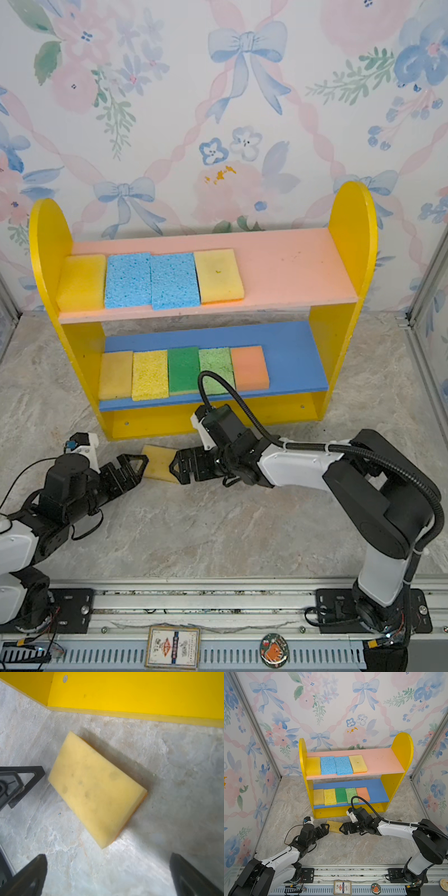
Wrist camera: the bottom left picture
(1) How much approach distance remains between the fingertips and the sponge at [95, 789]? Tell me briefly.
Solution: 5.8 cm or so.
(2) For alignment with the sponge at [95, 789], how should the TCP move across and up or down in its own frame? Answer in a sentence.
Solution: The move is 1.2 cm left and 2.5 cm up.
